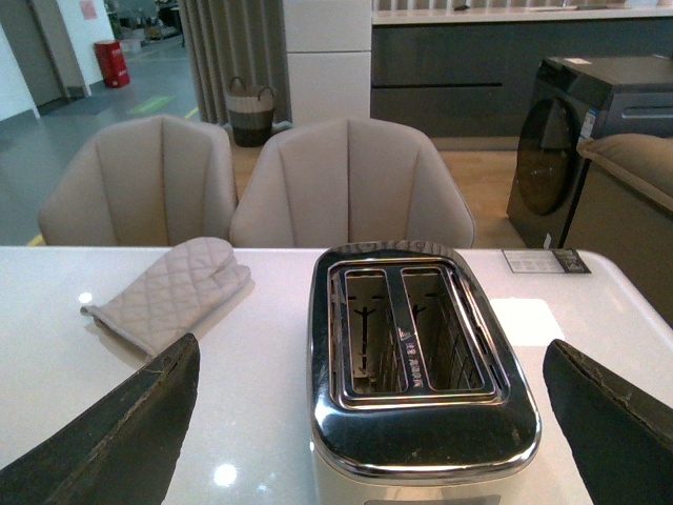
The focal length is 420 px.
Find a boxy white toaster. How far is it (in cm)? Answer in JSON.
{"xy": [421, 447], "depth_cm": 25.0}
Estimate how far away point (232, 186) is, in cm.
90.4
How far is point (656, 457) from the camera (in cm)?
6.9
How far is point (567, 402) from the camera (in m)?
0.09
